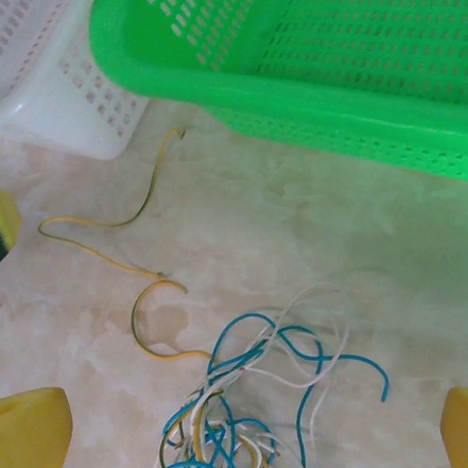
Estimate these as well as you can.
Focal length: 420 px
**How far is the green basket located at 461,85 from my fingertips? (Unit: centimetres) Digits only.**
21.9

**For the white basket located at 5,67, what's the left/right correction for the gripper? (Unit: centimetres)**
left by 23.8

**How far does the hand need to go straight ahead to be even with the white basket located at 5,67? (Unit: centimetres) Digits only.**
36.6

